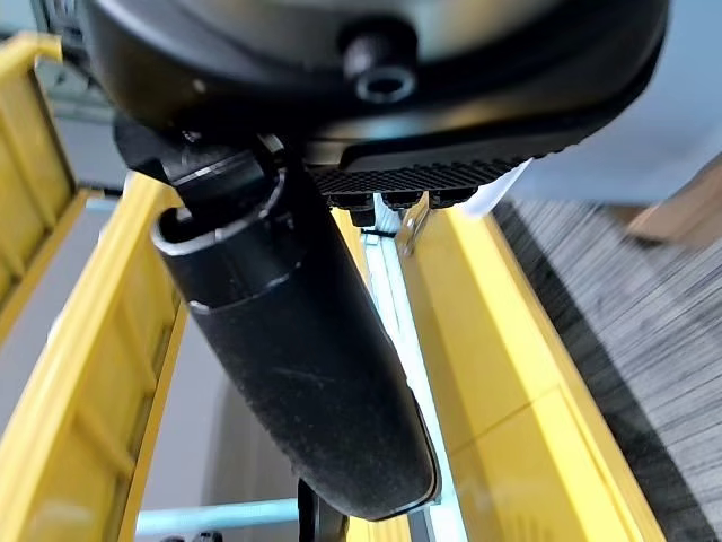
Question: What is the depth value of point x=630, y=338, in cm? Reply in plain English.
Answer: The z-distance from the camera to point x=630, y=338 is 68.5 centimeters.

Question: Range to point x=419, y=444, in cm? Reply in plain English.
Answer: Looking through the camera, point x=419, y=444 is about 9.1 centimeters away.

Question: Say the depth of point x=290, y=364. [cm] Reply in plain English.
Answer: The estimated depth of point x=290, y=364 from the camera is 6.6 centimeters.

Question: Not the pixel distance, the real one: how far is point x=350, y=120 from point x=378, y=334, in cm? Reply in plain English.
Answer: The straight-line distance between point x=350, y=120 and point x=378, y=334 is 4.3 centimeters.

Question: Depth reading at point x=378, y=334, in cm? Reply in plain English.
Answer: Measured from the camera, point x=378, y=334 is 7.5 centimeters away.

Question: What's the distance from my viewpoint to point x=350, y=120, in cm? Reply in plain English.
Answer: The camera sees point x=350, y=120 at a depth of 5.1 centimeters.

